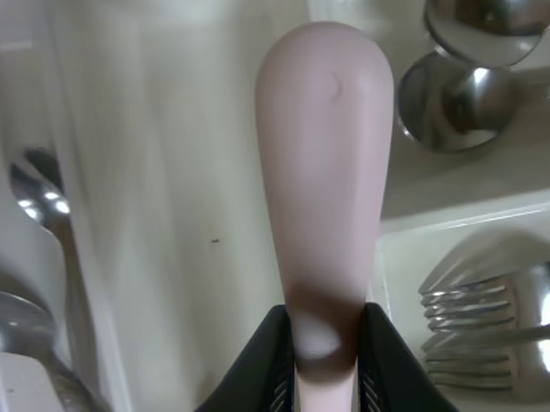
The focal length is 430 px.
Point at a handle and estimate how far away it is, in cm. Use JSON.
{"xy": [324, 89], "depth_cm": 6.4}
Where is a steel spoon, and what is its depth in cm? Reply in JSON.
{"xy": [456, 96], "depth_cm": 16.5}
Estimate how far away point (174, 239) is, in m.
0.179
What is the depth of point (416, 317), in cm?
18.5
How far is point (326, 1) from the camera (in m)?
0.140
